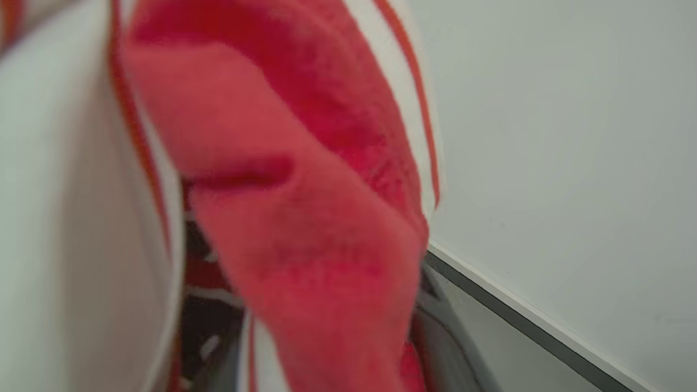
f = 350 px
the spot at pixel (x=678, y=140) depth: 0.438 metres
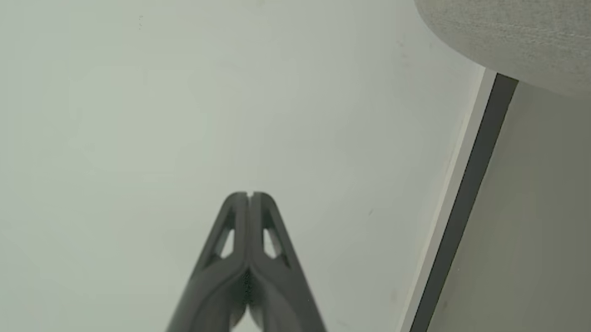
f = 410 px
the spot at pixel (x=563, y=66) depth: 0.242 metres
